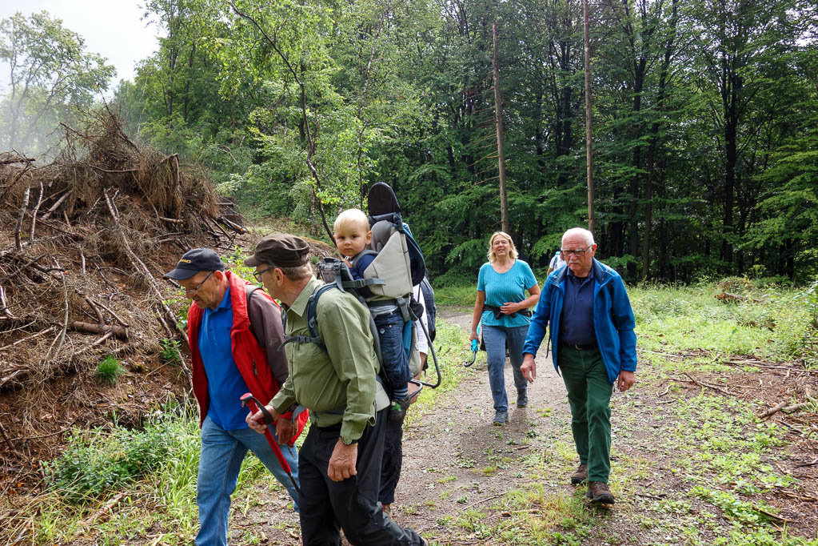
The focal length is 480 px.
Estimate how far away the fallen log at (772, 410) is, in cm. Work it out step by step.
Edge pixels: (757, 418), (786, 403)
True span ≈ 33.8 cm
Apparent span = √((786 − 757)² + (418 − 403)²) = 33 px
Depth = focal length × true span / apparent span = 480 × 33.8 / 33 = 491.6 cm
